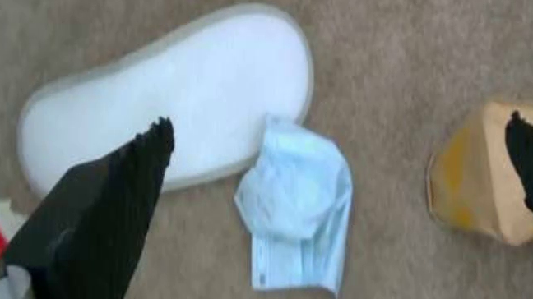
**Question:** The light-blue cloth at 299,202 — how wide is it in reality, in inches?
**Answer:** 4.0

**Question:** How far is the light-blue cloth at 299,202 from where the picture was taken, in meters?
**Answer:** 0.339

